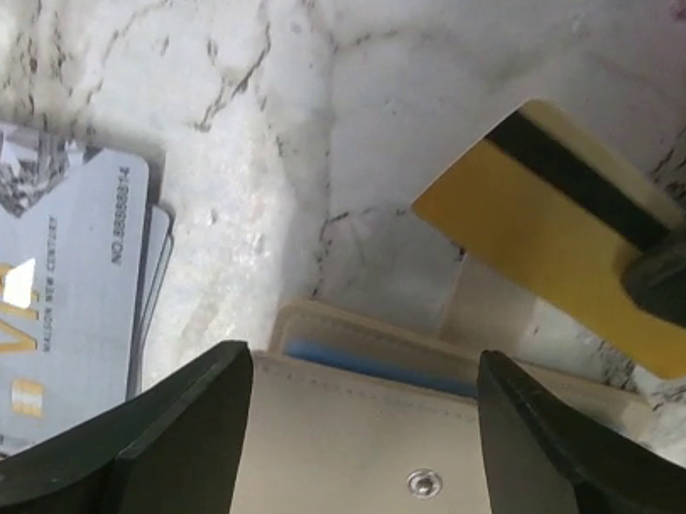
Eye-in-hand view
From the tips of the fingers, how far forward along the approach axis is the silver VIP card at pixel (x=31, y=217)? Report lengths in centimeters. 3.4 centimeters.
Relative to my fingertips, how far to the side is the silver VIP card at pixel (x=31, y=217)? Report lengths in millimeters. Left 80 millimeters.
